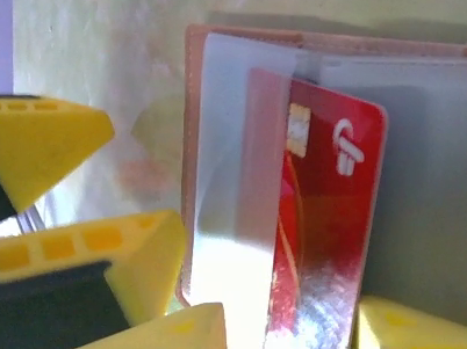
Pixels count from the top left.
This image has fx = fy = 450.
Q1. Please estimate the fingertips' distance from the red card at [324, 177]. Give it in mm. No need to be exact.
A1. Around 30 millimeters to the red card at [324, 177].

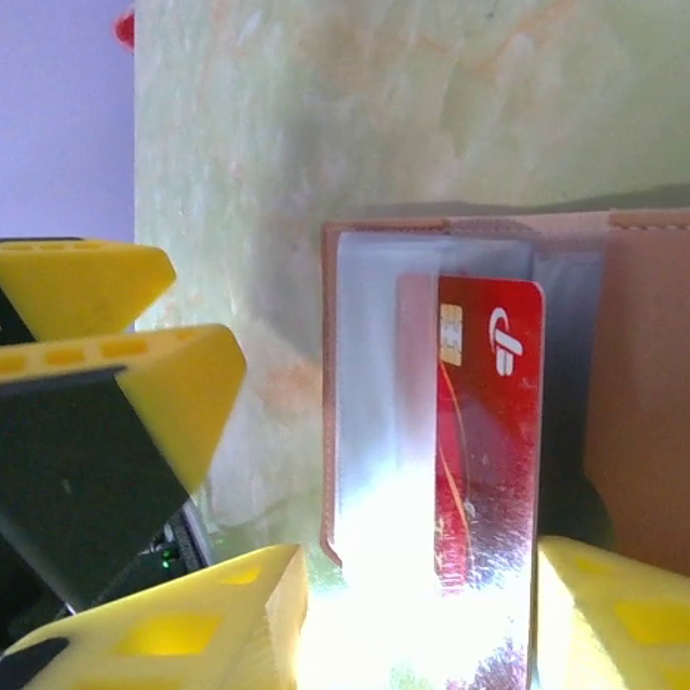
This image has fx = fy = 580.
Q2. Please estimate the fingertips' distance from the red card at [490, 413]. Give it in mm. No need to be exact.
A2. Around 29 millimeters to the red card at [490, 413].

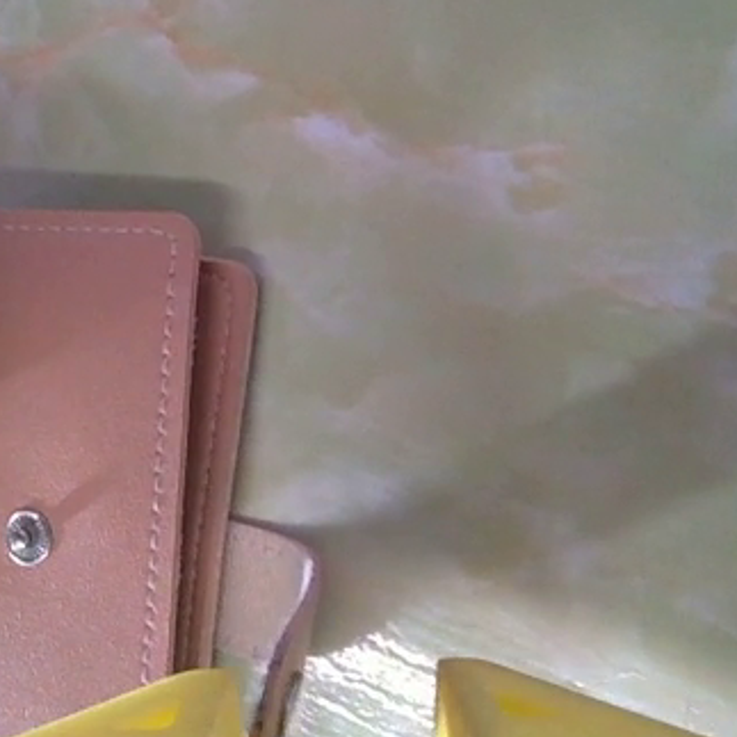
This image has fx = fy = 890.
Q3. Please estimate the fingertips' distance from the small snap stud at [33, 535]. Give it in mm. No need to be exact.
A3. Around 72 millimeters to the small snap stud at [33, 535].

